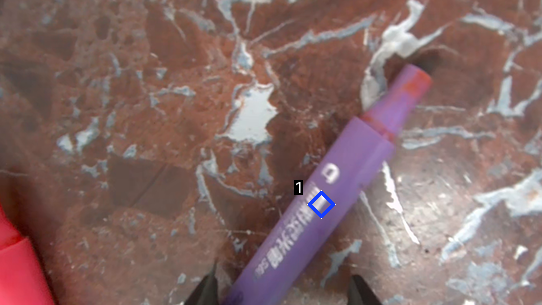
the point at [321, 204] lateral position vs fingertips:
1.2 centimeters to the right
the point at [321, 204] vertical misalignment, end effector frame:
3.4 centimeters up
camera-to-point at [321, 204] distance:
8.1 centimeters
